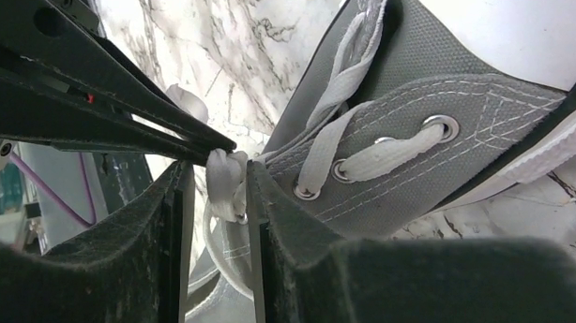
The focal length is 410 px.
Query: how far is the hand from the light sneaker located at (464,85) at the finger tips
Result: ~8.3 centimeters
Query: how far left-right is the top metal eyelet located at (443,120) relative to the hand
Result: Right 6.3 centimeters
